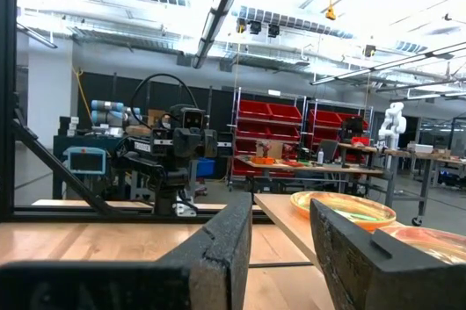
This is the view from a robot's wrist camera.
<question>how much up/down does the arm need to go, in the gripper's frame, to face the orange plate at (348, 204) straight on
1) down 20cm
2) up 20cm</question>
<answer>1)</answer>
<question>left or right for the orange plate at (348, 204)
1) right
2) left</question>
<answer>1)</answer>
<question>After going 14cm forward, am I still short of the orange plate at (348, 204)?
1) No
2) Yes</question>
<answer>2)</answer>
